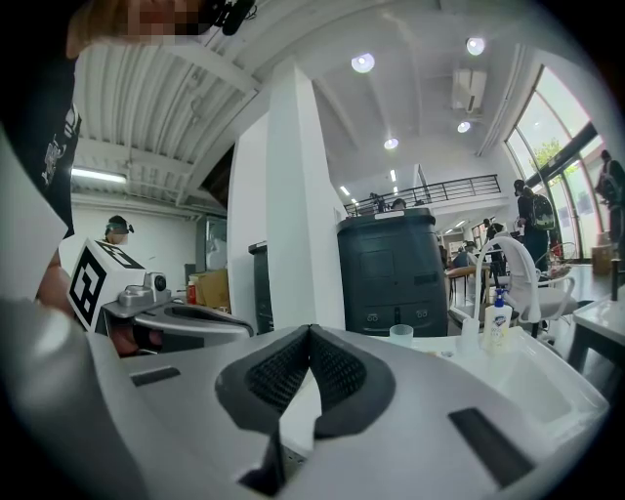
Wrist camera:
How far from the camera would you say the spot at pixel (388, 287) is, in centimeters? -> 61.5 centimeters
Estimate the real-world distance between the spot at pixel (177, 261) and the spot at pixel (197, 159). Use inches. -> 92.2 inches
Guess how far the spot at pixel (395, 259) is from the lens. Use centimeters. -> 61.6 centimeters
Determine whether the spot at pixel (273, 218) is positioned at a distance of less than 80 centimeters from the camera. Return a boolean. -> true
